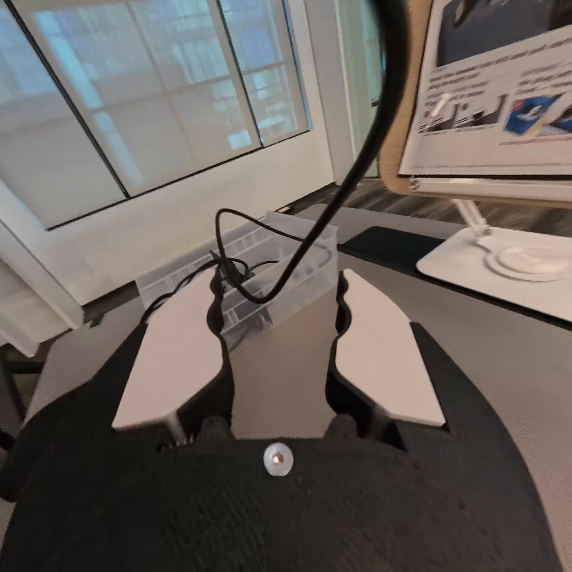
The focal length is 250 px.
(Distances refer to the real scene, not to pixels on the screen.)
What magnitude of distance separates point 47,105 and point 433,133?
287.5 centimetres

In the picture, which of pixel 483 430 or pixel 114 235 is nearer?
pixel 483 430

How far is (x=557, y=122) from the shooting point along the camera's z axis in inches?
8.40

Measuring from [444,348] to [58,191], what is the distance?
292.3 centimetres

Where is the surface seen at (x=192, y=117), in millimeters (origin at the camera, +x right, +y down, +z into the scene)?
(-928, -1660, 2453)

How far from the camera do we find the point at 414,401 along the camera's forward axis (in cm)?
6.6

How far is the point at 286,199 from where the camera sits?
3209 mm

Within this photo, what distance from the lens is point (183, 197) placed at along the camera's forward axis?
2.570 m

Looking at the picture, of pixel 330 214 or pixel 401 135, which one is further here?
pixel 401 135

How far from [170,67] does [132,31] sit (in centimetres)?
32.5

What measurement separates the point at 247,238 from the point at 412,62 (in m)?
0.353

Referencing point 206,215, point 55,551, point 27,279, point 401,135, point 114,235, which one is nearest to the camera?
point 55,551

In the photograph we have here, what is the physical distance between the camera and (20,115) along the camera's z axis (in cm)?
186.2

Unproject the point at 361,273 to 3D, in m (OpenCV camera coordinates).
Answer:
(0.128, -0.021, 0.431)

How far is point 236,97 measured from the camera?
2600 mm

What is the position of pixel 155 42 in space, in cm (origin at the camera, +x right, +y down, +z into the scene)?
(-113.1, -210.1, 214.4)

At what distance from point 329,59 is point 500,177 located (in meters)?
3.342

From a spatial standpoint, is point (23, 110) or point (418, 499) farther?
point (23, 110)

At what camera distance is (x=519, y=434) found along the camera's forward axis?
7.96 inches

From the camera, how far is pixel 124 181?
2327 millimetres

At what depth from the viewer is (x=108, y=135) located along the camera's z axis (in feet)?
7.117

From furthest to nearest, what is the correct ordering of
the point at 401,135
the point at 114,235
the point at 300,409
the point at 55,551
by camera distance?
the point at 114,235 → the point at 401,135 → the point at 300,409 → the point at 55,551

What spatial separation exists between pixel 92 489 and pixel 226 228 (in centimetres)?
300.9
